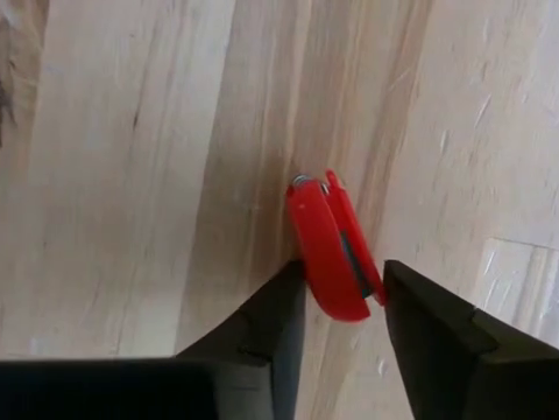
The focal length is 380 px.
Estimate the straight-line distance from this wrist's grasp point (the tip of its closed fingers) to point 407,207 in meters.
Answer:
0.027

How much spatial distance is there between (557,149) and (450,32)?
0.052m

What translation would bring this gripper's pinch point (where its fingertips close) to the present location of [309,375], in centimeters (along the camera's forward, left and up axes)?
(0.9, 1.1, -3.3)

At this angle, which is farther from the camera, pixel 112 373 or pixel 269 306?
pixel 269 306

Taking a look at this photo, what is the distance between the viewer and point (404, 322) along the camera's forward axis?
83mm

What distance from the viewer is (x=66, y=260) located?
108 millimetres

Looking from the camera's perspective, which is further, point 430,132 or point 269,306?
point 430,132

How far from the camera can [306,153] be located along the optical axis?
10.9 cm

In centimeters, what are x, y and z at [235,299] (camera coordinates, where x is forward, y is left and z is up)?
(11.3, 1.3, -2.6)

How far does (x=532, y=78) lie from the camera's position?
11.0cm

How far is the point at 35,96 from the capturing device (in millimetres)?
103

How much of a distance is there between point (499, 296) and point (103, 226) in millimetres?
124

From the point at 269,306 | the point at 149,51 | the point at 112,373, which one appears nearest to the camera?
the point at 112,373

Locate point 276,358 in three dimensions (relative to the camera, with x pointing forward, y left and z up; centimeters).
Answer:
(6.2, 0.0, -2.4)

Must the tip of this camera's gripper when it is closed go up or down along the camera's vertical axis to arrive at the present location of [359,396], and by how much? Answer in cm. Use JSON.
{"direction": "down", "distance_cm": 4.1}

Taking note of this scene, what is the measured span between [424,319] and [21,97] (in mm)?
111

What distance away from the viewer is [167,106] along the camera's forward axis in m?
0.105

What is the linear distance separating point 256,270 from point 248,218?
1.5 cm

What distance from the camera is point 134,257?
0.358 ft

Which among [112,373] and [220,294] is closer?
[112,373]

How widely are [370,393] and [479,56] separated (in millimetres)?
111

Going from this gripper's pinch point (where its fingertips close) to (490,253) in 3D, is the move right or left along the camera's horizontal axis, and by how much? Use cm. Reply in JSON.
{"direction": "right", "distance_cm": 4.8}

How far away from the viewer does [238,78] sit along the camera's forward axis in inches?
4.14

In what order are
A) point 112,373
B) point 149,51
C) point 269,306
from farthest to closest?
1. point 149,51
2. point 269,306
3. point 112,373

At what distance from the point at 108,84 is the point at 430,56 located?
90 mm

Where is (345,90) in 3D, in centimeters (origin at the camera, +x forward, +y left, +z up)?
(10.7, -1.9, 3.4)

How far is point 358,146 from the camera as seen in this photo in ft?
0.359
